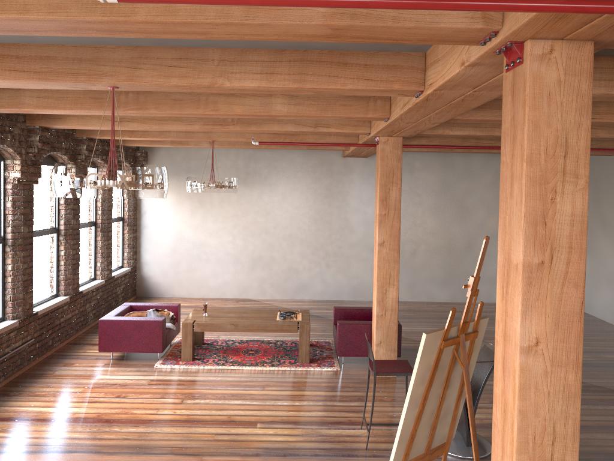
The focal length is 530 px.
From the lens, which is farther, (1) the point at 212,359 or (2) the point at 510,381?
(1) the point at 212,359

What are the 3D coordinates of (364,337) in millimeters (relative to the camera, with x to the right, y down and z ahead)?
(771, 1771, 7150)

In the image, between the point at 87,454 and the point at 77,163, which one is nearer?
the point at 77,163

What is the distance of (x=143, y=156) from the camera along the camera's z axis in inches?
436

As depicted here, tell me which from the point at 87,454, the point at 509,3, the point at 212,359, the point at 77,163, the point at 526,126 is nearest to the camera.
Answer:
the point at 509,3

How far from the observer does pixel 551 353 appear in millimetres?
2373

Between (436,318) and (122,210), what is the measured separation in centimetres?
665

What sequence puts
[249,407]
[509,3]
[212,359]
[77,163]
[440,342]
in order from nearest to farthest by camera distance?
[509,3], [440,342], [77,163], [249,407], [212,359]

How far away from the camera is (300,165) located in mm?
11397

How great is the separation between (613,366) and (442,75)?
6172mm

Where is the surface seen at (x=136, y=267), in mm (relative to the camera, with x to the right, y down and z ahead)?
(-3669, 1321, 11423)

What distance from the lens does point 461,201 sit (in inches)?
451

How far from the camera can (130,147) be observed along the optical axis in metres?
10.7

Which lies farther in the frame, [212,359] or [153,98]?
[212,359]

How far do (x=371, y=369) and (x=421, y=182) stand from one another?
22.9ft

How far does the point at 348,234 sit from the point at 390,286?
4691mm

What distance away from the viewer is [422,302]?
1140cm

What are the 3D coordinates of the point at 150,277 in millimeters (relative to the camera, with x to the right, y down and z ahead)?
(-3376, 1529, 11437)

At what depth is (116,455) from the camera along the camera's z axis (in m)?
4.72

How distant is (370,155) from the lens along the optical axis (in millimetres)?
10456

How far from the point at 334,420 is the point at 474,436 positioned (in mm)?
2465

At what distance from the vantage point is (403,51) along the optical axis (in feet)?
12.3

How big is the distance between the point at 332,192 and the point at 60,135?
18.5 ft
